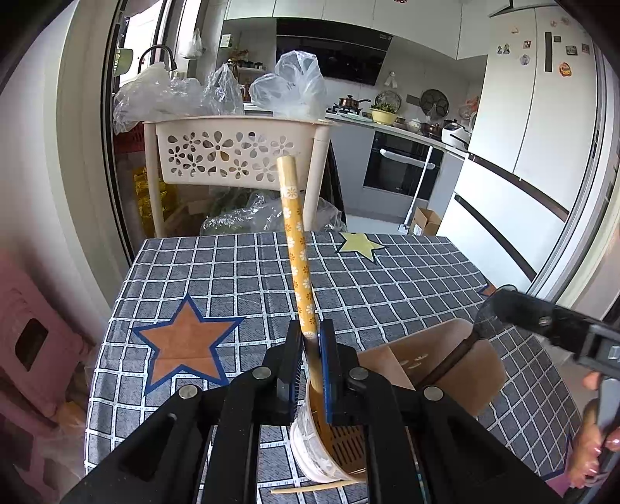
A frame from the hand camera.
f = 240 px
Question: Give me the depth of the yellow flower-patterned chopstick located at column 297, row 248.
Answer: about 9.9 cm

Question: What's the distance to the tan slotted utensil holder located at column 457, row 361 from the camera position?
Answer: about 16.4 cm

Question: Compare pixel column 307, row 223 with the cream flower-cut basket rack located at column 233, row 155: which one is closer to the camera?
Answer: the cream flower-cut basket rack located at column 233, row 155

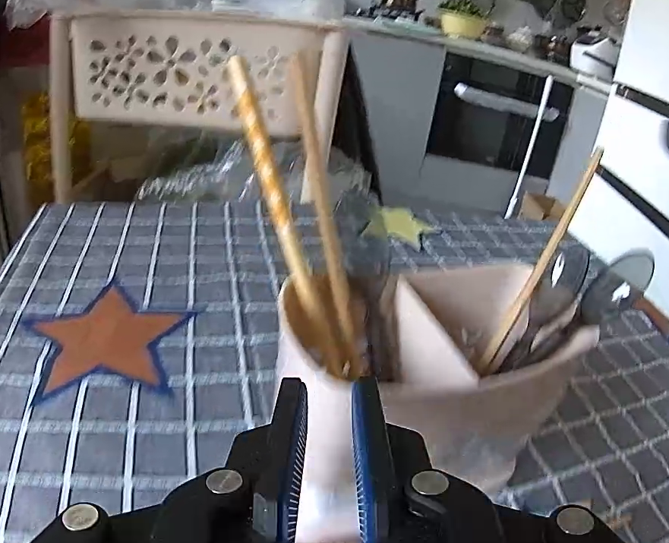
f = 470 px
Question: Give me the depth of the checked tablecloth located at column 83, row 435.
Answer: about 25.3 cm

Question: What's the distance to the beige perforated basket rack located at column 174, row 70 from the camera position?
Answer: about 50.0 cm

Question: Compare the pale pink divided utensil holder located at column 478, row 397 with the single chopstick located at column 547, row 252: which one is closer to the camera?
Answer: the pale pink divided utensil holder

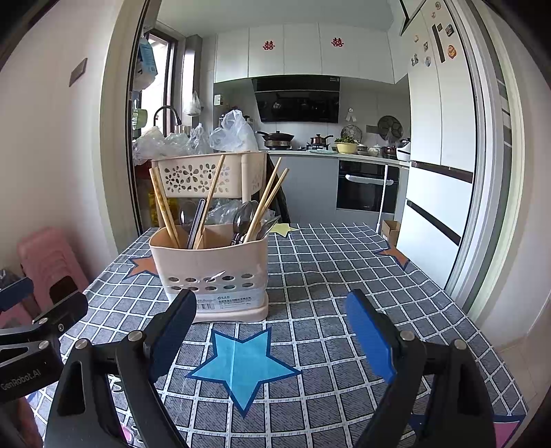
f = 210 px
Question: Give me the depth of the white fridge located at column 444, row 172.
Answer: about 75.0 cm

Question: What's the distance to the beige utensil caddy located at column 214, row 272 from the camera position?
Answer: about 25.1 cm

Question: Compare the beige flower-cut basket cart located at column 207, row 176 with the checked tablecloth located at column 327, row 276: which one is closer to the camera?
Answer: the checked tablecloth

